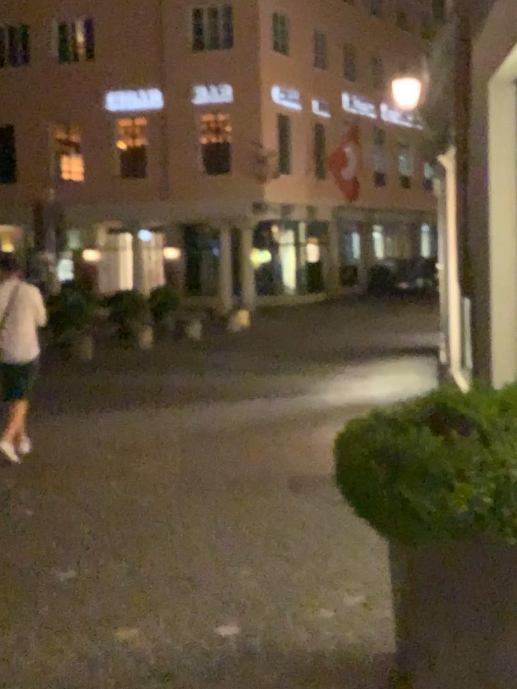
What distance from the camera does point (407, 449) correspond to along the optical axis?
3.72m

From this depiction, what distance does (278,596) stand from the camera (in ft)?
16.5

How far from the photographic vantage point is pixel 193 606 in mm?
4981

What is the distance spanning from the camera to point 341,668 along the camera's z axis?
4.14 meters

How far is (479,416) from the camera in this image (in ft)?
12.3
